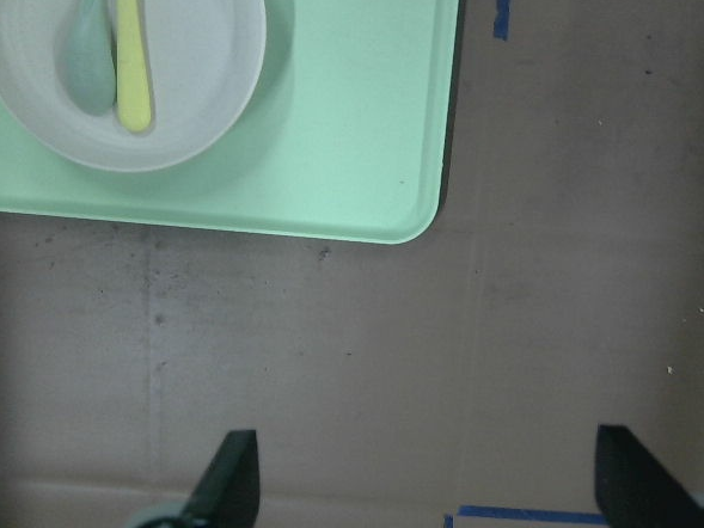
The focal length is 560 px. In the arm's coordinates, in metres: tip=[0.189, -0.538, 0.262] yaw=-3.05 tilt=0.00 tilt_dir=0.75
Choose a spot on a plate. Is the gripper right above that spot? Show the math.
Plate: at (203, 1)
Going straight down, the gripper lands at: (400, 277)
Gap right in the picture ~ -0.133 m
Gap up in the picture ~ 0.201 m
Picture right, in the arm's axes = (cos(yaw), sin(yaw)) = (cos(-3.05), sin(-3.05)) = (-0.996, -0.091)
Picture up, in the arm's axes = (-sin(yaw), cos(yaw)) = (0.091, -0.996)
Move = gap right * picture right + gap up * picture up = -0.133 * (-0.996, -0.091) + 0.201 * (0.091, -0.996) = (0.151, -0.188) m
Goal = tip + move = (0.189, -0.538) + (0.151, -0.188) = (0.340, -0.726) m
Distance to move = sqrt(0.151**2 + (-0.188)**2) = 0.241 m
Lined up (within 0.02 m)? 0.241 >= 0.02, so no
